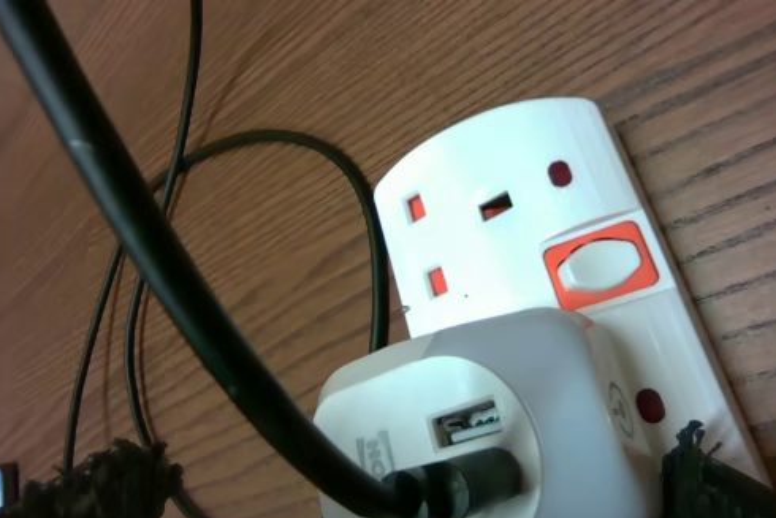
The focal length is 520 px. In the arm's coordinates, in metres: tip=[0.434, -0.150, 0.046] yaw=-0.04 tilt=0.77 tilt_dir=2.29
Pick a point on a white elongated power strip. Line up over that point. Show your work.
White elongated power strip: at (547, 175)
Going straight down, the gripper lands at: (413, 471)
Error right in the picture ~ 0.015 m
Error up in the picture ~ 0.063 m
Picture right, in the arm's axes = (cos(yaw), sin(yaw)) = (cos(-0.04), sin(-0.04)) = (0.999, -0.040)
Picture up, in the arm's axes = (-sin(yaw), cos(yaw)) = (0.040, 0.999)
Move = error right * picture right + error up * picture up = 0.015 * (0.999, -0.040) + 0.063 * (0.040, 0.999) = (0.018, 0.062) m
New position = tip + move = (0.434, -0.150) + (0.018, 0.062) = (0.452, -0.088) m
Distance to move = sqrt(0.018**2 + 0.062**2) = 0.065 m
Lined up already (within 0.02 m)? 0.065 >= 0.02, so no
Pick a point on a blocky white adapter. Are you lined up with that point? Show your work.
Blocky white adapter: at (483, 428)
Going straight down, the gripper lands at: (413, 471)
Error right in the picture ~ 0.015 m
Error up in the picture ~ 0.010 m
Picture right, in the arm's axes = (cos(yaw), sin(yaw)) = (cos(-0.04), sin(-0.04)) = (0.999, -0.040)
Picture up, in the arm's axes = (-sin(yaw), cos(yaw)) = (0.040, 0.999)
Move = error right * picture right + error up * picture up = 0.015 * (0.999, -0.040) + 0.010 * (0.040, 0.999) = (0.015, 0.009) m
New position = tip + move = (0.434, -0.150) + (0.015, 0.009) = (0.449, -0.141) m
Distance to move = sqrt(0.015**2 + 0.009**2) = 0.017 m
Lined up (within 0.02 m)? 0.017 < 0.02, so yes
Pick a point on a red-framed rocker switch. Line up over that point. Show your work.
Red-framed rocker switch: at (601, 265)
Going straight down, the gripper lands at: (413, 471)
Error right in the picture ~ 0.026 m
Error up in the picture ~ 0.041 m
Picture right, in the arm's axes = (cos(yaw), sin(yaw)) = (cos(-0.04), sin(-0.04)) = (0.999, -0.040)
Picture up, in the arm's axes = (-sin(yaw), cos(yaw)) = (0.040, 0.999)
Move = error right * picture right + error up * picture up = 0.026 * (0.999, -0.040) + 0.041 * (0.040, 0.999) = (0.028, 0.040) m
New position = tip + move = (0.434, -0.150) + (0.028, 0.040) = (0.462, -0.110) m
Distance to move = sqrt(0.028**2 + 0.040**2) = 0.049 m
Lined up already (within 0.02 m)? 0.049 >= 0.02, so no
